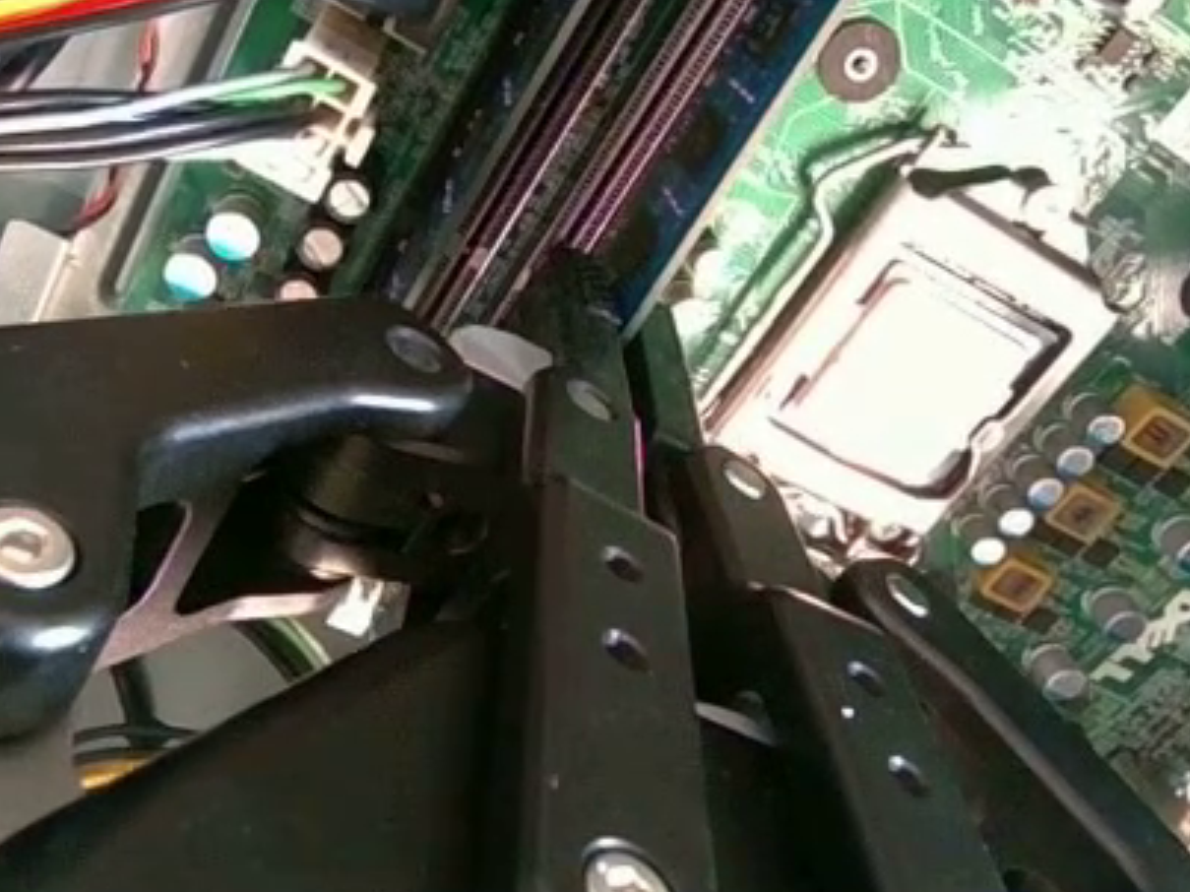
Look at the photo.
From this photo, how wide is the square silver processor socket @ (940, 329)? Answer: Best guess: 2.2 inches.
